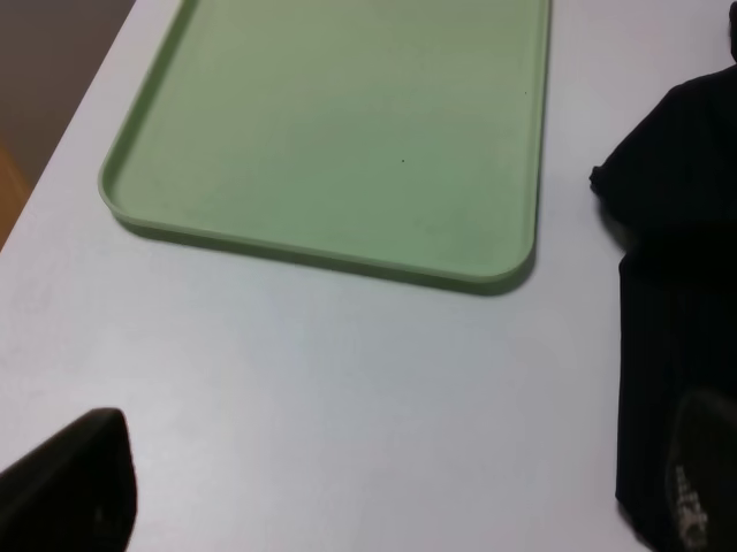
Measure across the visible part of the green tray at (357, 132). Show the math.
True span ≈ 27.0 cm
Edge pixels: (127, 116), (539, 143)
Apparent span = √((539 - 127)² + (143 - 116)²) = 413 px
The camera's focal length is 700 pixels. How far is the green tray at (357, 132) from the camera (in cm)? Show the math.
Depth = focal length × true span / apparent span = 700 × 27.0 / 413 = 45.8 cm
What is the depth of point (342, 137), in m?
0.464
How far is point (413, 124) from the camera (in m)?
0.473
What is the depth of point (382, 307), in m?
0.403
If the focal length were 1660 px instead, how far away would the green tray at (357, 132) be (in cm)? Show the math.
Depth = focal length × true span / apparent span = 1660 × 27.0 / 413 = 108.5 cm
